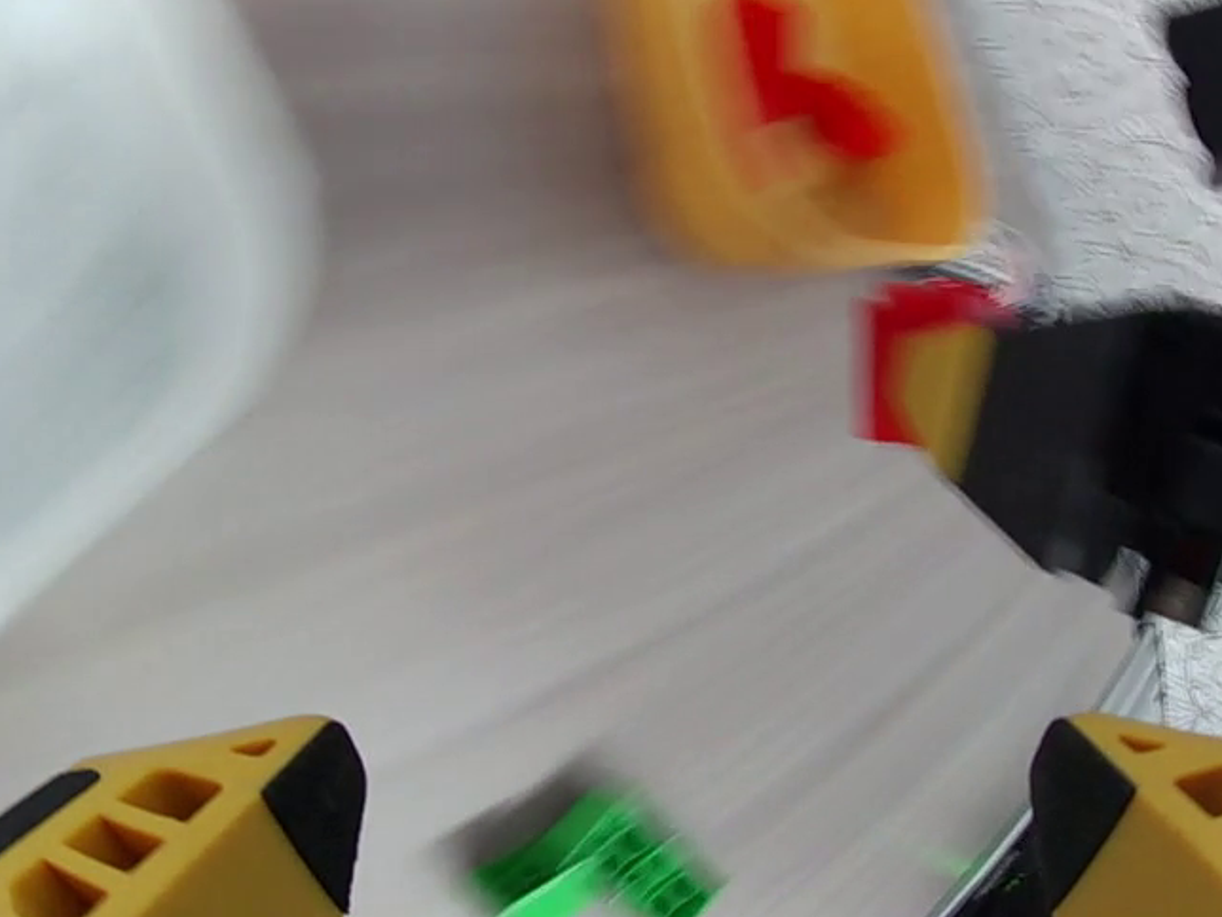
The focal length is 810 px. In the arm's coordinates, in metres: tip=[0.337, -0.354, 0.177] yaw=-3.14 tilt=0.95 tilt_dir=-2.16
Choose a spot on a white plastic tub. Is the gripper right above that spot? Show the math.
White plastic tub: at (40, 223)
Going straight down, the gripper lands at: (338, 674)
Error right in the image ~ -0.114 m
Error up in the image ~ 0.116 m
Image right, in the arm's axes = (cos(yaw), sin(yaw)) = (cos(-3.14), sin(-3.14)) = (-1.000, -0.002)
Image up, in the arm's axes = (-sin(yaw), cos(yaw)) = (0.002, -1.000)
Move = error right * image right + error up * image up = -0.114 * (-1.000, -0.002) + 0.116 * (0.002, -1.000) = (0.114, -0.116) m
Goal = tip + move = (0.337, -0.354) + (0.114, -0.116) = (0.451, -0.470) m
Length of the move = sqrt(0.114**2 + (-0.116)**2) = 0.163 m
Lined up (within 0.02 m)? 0.163 >= 0.02, so no
